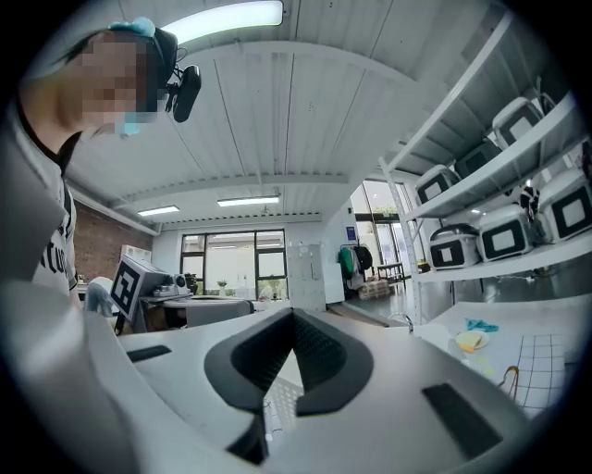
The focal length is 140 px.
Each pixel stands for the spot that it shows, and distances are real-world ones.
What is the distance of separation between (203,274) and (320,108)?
4509 mm

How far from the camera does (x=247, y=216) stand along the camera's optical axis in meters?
3.739

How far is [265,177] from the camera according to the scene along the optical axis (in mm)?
2230

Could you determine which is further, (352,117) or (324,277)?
(324,277)

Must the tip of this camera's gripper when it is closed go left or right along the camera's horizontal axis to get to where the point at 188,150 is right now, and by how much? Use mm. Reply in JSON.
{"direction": "left", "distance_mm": 1460}

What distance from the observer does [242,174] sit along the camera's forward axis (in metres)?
2.159

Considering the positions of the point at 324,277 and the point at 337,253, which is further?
the point at 337,253

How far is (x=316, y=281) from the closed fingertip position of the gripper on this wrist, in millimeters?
3360

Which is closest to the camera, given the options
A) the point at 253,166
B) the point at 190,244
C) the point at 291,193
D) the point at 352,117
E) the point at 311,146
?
the point at 352,117

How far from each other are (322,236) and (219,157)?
10.034ft

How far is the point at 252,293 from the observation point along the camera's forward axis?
11.768 feet

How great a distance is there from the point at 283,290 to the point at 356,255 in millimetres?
2164

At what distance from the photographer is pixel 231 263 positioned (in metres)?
3.745

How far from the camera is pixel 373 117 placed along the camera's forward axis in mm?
1292

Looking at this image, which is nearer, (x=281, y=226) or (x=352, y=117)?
(x=352, y=117)

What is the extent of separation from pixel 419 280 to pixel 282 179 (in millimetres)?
2237

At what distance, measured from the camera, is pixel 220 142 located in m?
1.490

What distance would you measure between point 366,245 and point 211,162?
4.008 metres

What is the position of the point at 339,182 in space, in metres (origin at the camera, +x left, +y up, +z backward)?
(-0.813, 0.962, -2.376)

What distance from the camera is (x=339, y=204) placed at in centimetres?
300.9

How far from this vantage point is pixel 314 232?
12.790 ft

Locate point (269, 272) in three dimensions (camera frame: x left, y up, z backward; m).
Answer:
(0.709, -1.026, -3.795)

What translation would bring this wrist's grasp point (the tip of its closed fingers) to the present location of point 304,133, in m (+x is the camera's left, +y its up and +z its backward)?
(-0.132, 1.366, -1.453)

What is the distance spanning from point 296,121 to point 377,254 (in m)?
4.054

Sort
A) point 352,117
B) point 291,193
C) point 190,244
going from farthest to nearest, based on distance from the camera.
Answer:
point 190,244
point 291,193
point 352,117

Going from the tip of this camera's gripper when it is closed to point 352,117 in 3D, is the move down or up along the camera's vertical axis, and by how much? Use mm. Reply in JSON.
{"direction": "up", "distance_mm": 1498}

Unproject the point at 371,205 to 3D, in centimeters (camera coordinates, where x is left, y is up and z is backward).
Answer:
(-261.3, 105.7, -437.9)
